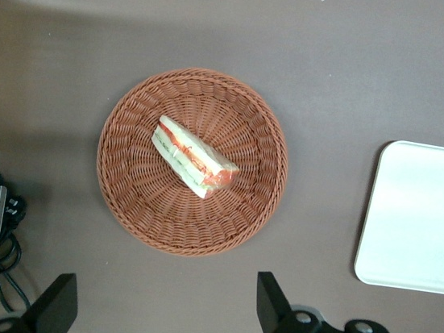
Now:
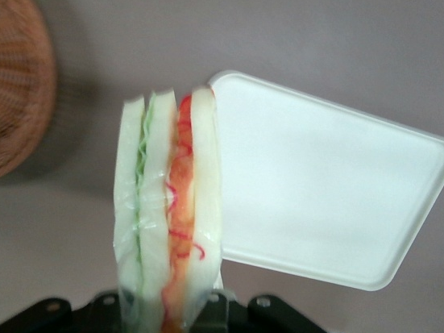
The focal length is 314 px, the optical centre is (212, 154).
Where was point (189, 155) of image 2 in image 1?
out of view
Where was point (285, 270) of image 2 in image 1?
out of view
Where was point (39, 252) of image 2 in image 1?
[250, 300]
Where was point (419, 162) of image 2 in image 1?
out of view
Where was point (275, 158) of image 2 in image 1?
[435, 199]
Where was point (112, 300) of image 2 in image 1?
on the gripper
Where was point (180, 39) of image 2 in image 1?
[355, 121]
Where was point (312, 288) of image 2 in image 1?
out of view
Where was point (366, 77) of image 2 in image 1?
out of view
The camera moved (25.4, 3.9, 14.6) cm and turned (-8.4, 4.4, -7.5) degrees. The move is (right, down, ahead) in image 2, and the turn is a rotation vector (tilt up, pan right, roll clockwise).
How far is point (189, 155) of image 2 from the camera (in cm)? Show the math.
Match in image 1: out of view, so can't triangulate
Estimated depth ≈ 14.4 cm
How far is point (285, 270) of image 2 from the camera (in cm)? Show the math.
Match in image 1: out of view, so can't triangulate
Estimated depth ≈ 50.0 cm
